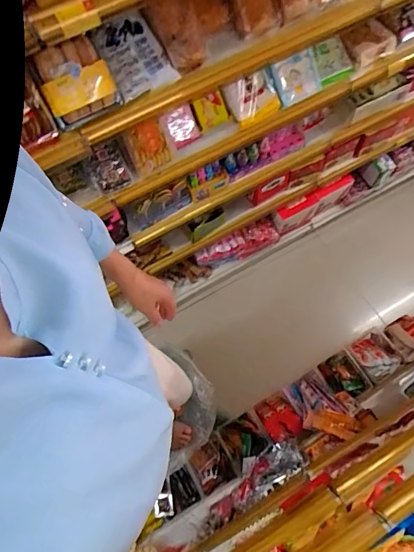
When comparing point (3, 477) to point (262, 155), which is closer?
point (3, 477)

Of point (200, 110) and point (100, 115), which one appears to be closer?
point (100, 115)

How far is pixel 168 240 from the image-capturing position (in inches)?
59.64

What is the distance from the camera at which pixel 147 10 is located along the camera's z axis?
0.800 meters

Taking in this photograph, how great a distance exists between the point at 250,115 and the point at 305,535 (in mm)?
1049

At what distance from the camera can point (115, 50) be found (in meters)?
0.842

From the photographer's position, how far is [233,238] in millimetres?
1677

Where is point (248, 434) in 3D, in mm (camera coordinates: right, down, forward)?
(157, 601, 1509)

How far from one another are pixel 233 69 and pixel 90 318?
83.6 centimetres

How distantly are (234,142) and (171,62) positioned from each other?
35.9cm

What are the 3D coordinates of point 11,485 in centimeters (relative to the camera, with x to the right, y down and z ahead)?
(-10.7, 11.5, 21.9)

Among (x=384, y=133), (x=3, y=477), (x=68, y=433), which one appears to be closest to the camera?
(x=3, y=477)

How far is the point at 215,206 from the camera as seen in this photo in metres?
1.440

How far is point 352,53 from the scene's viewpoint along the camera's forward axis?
45.54 inches

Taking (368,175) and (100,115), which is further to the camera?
(368,175)

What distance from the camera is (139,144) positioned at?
3.372ft

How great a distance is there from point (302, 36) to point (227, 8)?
0.658 ft

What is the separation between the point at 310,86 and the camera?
1.145 meters

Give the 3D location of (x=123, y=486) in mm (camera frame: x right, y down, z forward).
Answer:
(-75, 190, 360)

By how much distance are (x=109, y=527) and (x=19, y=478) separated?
16.3 cm

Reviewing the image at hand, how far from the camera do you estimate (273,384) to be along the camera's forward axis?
6.985 feet

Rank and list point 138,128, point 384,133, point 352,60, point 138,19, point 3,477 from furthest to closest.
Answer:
point 384,133 > point 352,60 > point 138,128 > point 138,19 > point 3,477

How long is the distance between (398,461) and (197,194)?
924 mm
